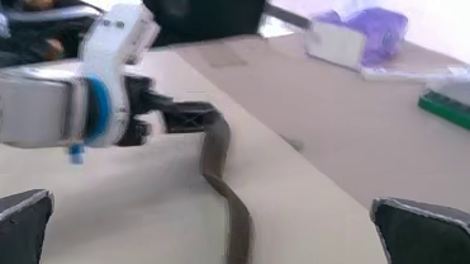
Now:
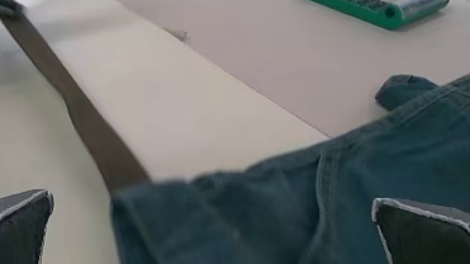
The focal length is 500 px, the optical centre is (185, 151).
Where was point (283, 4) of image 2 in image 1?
[403, 116]
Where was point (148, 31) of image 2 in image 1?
[267, 138]
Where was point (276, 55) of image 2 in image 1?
[396, 175]
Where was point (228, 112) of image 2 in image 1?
[345, 237]
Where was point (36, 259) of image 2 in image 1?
on the gripper
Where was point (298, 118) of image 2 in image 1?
hidden
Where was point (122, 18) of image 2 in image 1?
[242, 122]
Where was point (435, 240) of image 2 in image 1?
on the gripper
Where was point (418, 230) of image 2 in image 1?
on the gripper
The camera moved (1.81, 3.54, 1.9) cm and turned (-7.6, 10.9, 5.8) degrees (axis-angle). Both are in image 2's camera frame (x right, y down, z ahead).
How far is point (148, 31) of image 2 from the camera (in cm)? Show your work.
Match in image 1: (267, 138)
Lens distortion: small
Without the rotation = (267, 138) rotated by (7.6, -10.9, -5.8) degrees = (167, 68)
Shift in y = 68 - 31 = 37 px
Pixels from centre = 68 - 151 = -83 px
Depth = (focal length * move down - pixels from centre * move ahead) / shift = (500 * 3.54 - (-83) * 1.9) / 37 = (1770 - (-157.7)) / 37 = 1927.7 / 37 = 52.1 cm
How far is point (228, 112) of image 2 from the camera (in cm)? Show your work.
Match in image 1: (345, 237)
Lens distortion: small
Without the rotation = (345, 237) rotated by (7.6, -10.9, -5.8) degrees = (248, 157)
Shift in y = 157 - 112 = 45 px
Pixels from centre = 157 - 151 = 6 px
Depth = (focal length * move down - pixels from centre * move ahead) / shift = (500 * 3.54 - 6 * 1.9) / 45 = (1770 - 11.4) / 45 = 1758.6 / 45 = 39.1 cm
